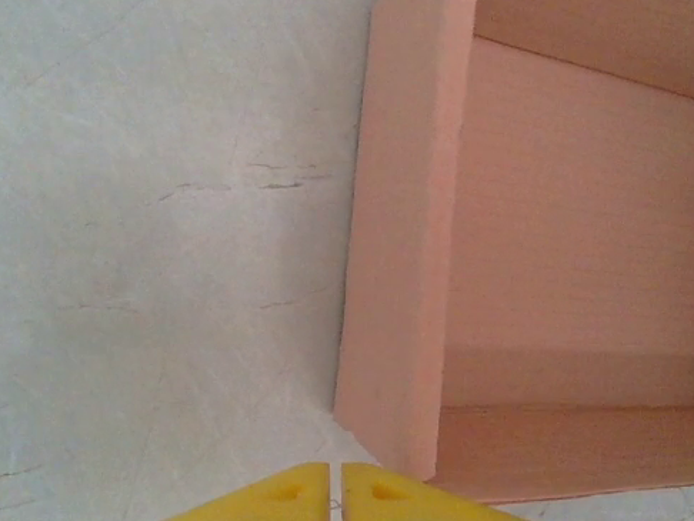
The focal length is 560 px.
Let me know the depth of the point at (150, 93). Report lengths in centimetres.
Approximately 11.7 centimeters.
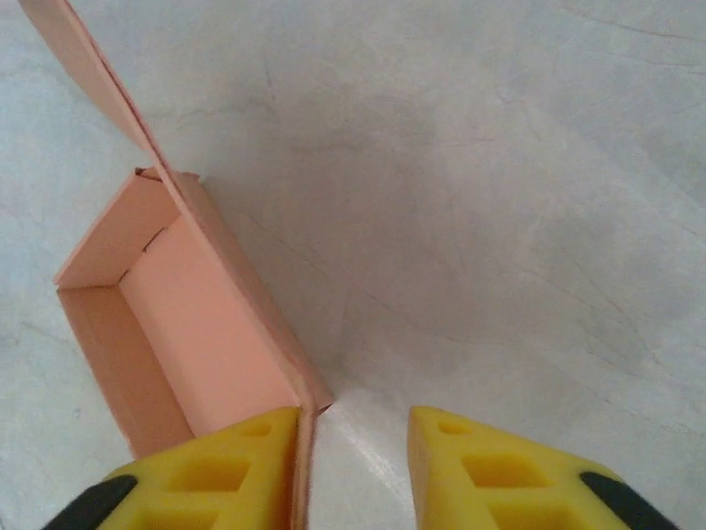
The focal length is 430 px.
Let me know the depth of the point at (417, 433). Report lengths in centimetres.
Approximately 8.1 centimeters.
